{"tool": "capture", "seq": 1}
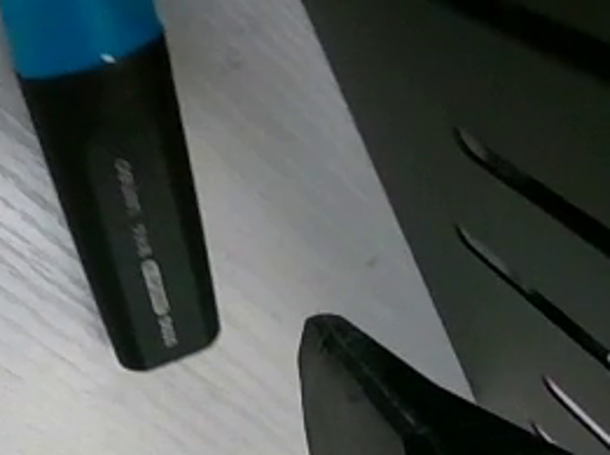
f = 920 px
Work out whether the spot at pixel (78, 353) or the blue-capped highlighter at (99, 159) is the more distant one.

The spot at pixel (78, 353).

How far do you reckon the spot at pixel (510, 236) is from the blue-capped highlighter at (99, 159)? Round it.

7 centimetres.

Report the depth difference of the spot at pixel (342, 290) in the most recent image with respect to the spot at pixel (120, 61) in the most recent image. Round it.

7 centimetres.

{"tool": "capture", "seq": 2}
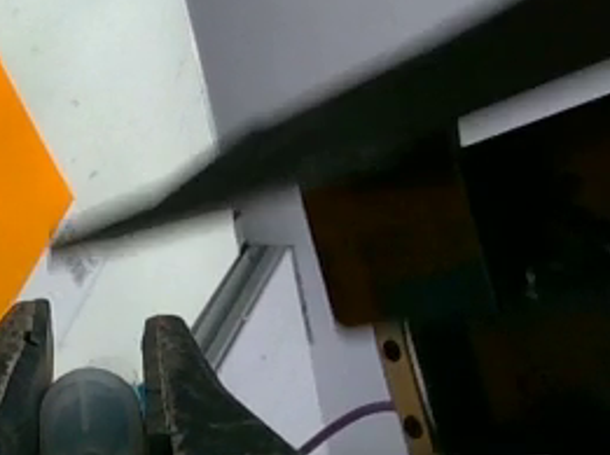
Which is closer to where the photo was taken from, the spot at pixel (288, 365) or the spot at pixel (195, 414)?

The spot at pixel (195, 414).

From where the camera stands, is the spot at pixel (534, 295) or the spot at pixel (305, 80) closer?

The spot at pixel (534, 295).

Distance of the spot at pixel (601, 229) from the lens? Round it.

19 centimetres.

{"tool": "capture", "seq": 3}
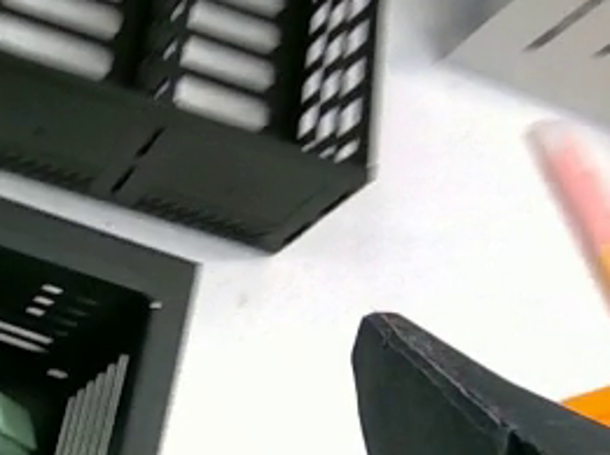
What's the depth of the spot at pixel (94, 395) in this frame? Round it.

29 centimetres.

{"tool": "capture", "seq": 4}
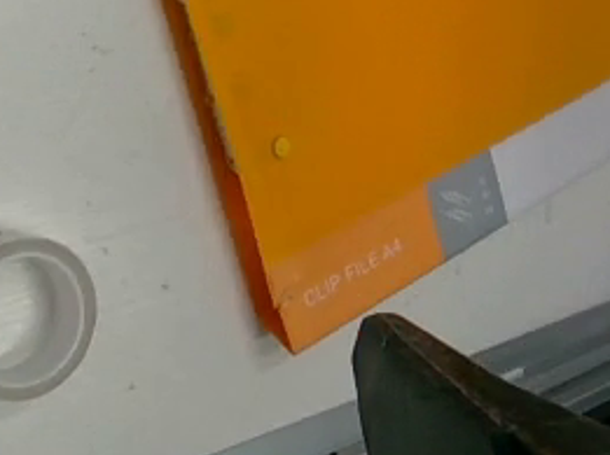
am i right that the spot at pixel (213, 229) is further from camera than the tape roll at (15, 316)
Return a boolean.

True

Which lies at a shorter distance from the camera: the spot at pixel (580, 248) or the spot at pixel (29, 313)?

The spot at pixel (29, 313).

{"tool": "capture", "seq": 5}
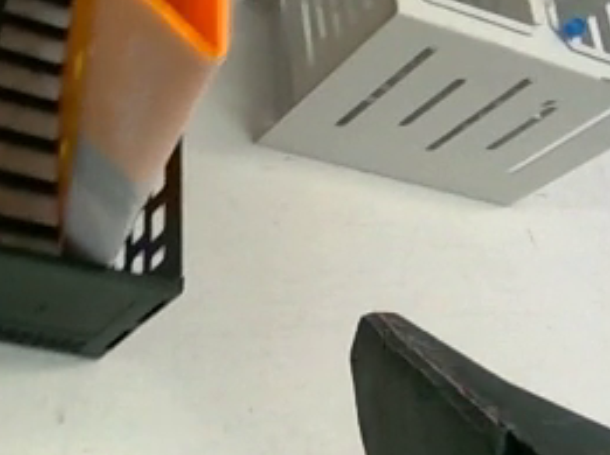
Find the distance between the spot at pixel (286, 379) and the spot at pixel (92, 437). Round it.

11 centimetres.

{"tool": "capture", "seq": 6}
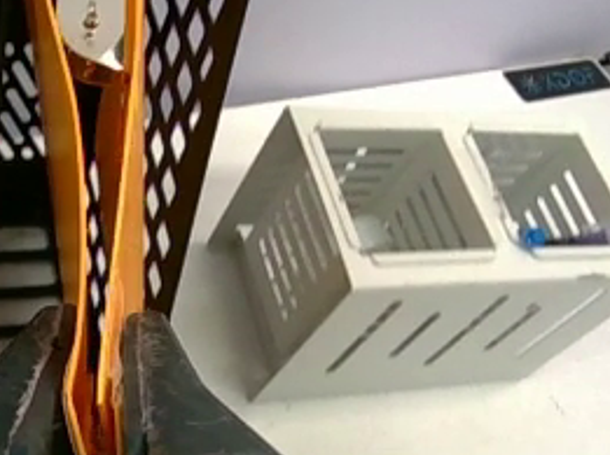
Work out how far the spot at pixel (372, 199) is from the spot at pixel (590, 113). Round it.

34 centimetres.

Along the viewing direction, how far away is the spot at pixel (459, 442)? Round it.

56 centimetres.

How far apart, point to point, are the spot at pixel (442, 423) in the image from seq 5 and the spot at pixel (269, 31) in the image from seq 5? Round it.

48 centimetres.

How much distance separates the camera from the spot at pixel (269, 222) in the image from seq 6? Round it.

51 centimetres.

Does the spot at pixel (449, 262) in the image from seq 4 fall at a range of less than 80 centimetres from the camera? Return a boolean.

True

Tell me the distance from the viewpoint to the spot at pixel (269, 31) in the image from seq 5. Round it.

57 centimetres.

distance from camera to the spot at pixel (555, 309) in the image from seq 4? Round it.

48 centimetres.

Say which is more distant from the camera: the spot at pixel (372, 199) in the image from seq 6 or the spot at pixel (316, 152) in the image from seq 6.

The spot at pixel (372, 199) in the image from seq 6.

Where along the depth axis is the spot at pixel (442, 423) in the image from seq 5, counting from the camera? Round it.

11 centimetres.

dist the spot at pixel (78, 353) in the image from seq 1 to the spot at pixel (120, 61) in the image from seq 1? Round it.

7 centimetres.

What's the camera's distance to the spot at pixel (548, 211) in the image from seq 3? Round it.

53 centimetres.

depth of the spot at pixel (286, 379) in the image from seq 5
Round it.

47 centimetres.

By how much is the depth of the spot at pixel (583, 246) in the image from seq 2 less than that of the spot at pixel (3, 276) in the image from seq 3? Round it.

7 centimetres.

